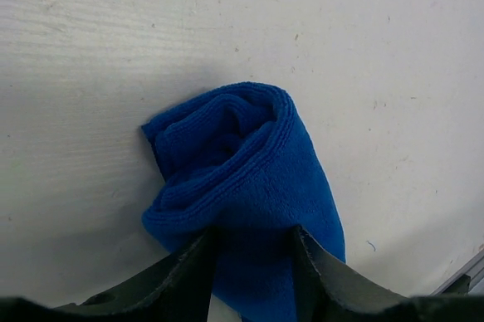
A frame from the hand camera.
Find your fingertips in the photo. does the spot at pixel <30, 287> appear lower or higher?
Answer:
Lower
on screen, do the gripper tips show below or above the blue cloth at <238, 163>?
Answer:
Below
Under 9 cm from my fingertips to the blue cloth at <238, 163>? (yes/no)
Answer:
Yes
